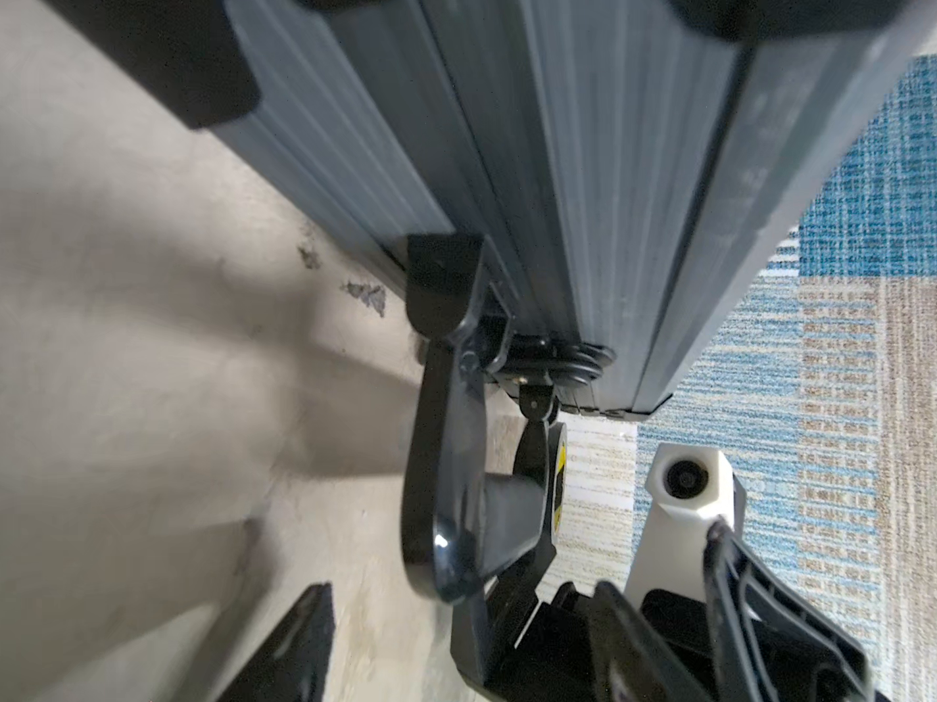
Up or down from the gripper's aim in the wrist cam: how far to the thick black handle located at (448, 486)? Use centimeters. Answer: up 3.5 cm
Guess how far the thick black handle located at (448, 486) is from the lens. Use centimeters. Answer: 7.5 cm
lateral offset of the thick black handle located at (448, 486) from the gripper fingers? Use centimeters. Answer: left 0.3 cm
